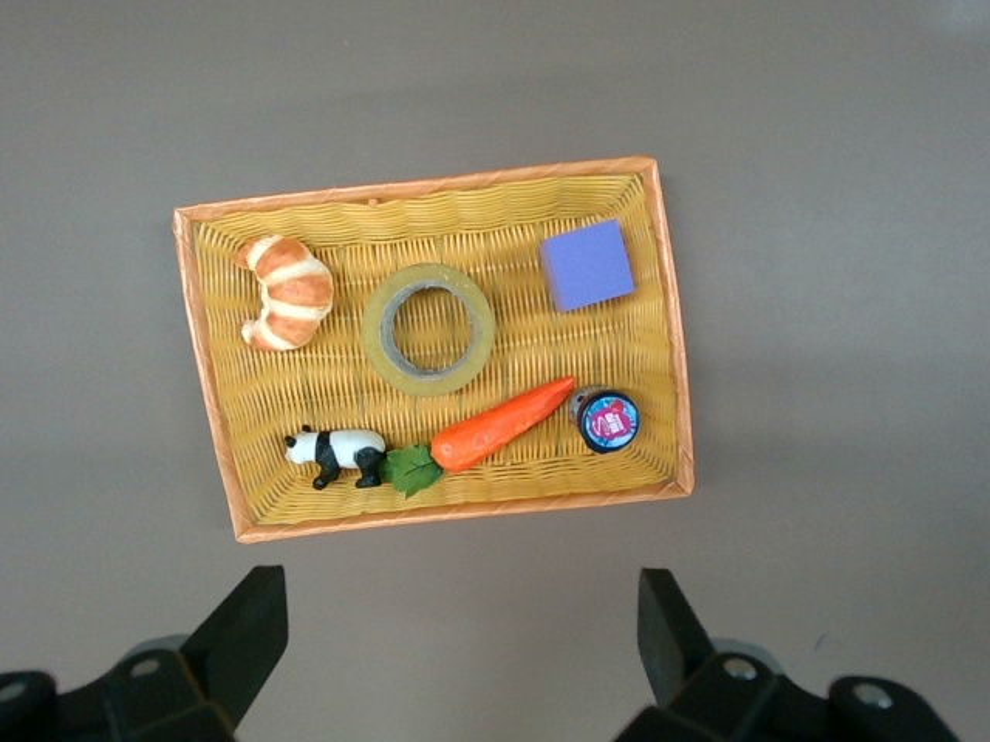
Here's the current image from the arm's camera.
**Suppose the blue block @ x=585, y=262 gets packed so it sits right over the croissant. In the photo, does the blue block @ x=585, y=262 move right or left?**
left

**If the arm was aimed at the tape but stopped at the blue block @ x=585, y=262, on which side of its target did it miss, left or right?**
right

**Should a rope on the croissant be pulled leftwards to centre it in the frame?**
no

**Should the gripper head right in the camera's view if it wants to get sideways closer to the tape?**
no

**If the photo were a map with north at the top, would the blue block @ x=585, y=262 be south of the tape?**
no

